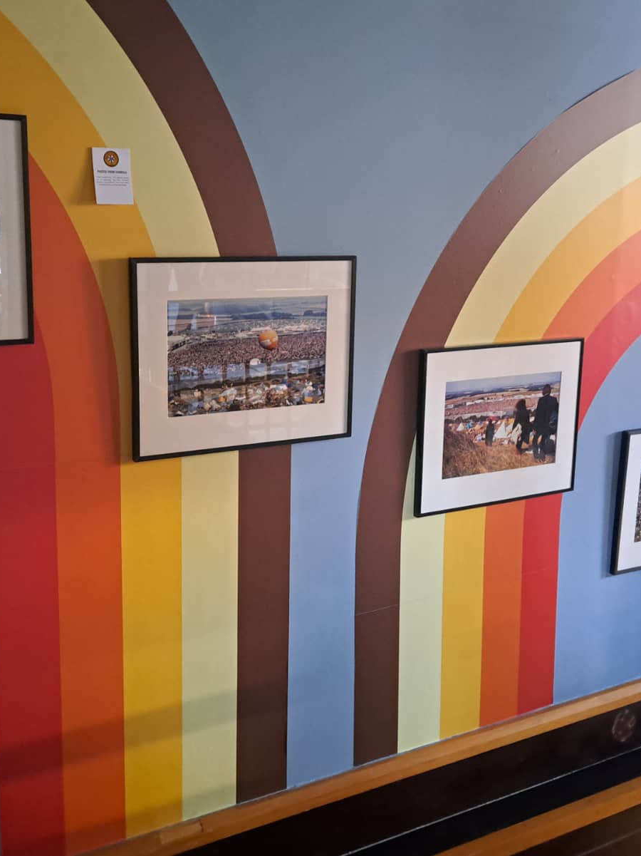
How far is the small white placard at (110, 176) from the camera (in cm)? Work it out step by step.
Edge pixels: (110, 147), (114, 205)
True size ≈ 12.4 cm
Size in the image = √((114 - 110)² + (205 - 147)²) = 58 px
Focal length ≈ 950 px
Depth = focal length · true size / size in the image = 950 · 12.4 / 58 = 203.1 cm
